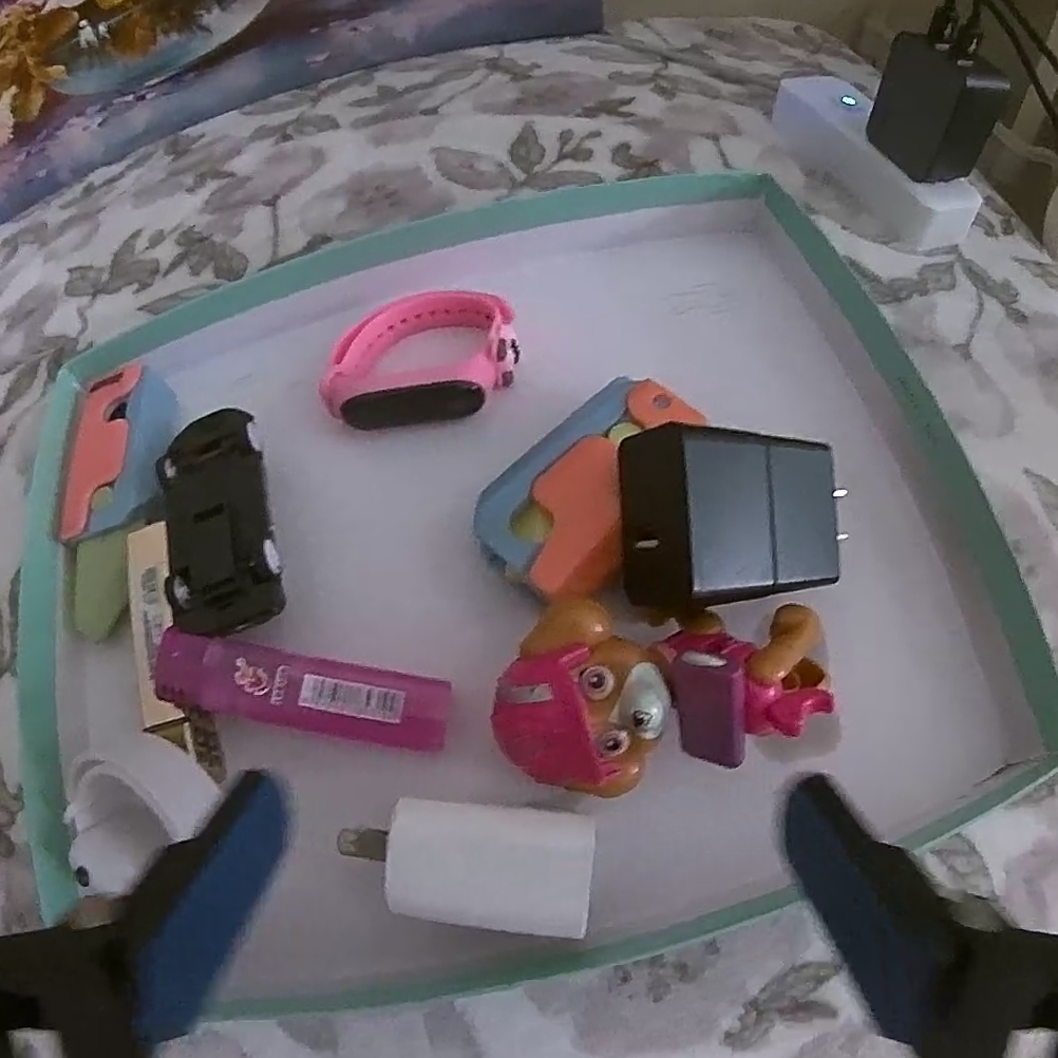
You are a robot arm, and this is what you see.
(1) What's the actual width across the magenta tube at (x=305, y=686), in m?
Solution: 0.019 m
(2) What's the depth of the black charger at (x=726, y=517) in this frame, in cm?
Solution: 14.1 cm
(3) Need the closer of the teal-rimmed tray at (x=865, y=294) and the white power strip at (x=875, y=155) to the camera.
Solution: the teal-rimmed tray
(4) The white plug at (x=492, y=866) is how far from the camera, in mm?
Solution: 123 mm
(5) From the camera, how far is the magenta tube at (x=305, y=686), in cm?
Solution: 15.9 cm
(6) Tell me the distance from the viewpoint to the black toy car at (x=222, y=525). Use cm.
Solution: 17.0 cm
